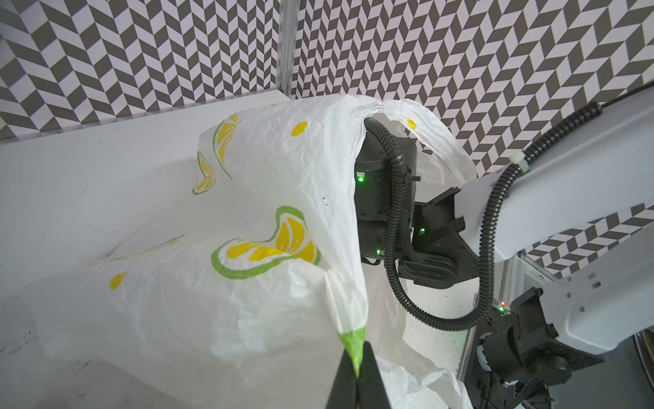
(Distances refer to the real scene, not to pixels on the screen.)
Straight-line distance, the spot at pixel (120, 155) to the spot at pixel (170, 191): 4.0 inches.
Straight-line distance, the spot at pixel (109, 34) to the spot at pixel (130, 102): 3.9 inches.
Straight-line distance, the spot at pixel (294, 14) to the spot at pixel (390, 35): 10.4 inches.
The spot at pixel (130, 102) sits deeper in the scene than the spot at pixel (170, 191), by 2.8 inches.
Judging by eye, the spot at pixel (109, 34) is 14.5 inches from the camera.
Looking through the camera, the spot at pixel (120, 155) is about 14.5 inches away.
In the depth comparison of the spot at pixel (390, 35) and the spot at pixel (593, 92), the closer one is the spot at pixel (593, 92).
